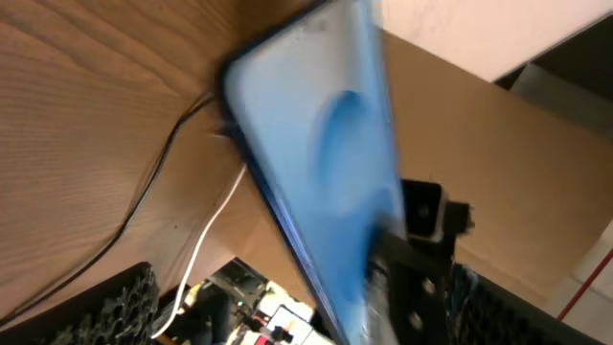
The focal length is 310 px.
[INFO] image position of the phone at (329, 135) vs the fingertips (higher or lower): higher
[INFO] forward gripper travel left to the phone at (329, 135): 0.025 metres
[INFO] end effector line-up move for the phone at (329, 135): right by 0.007 metres; up by 0.039 metres
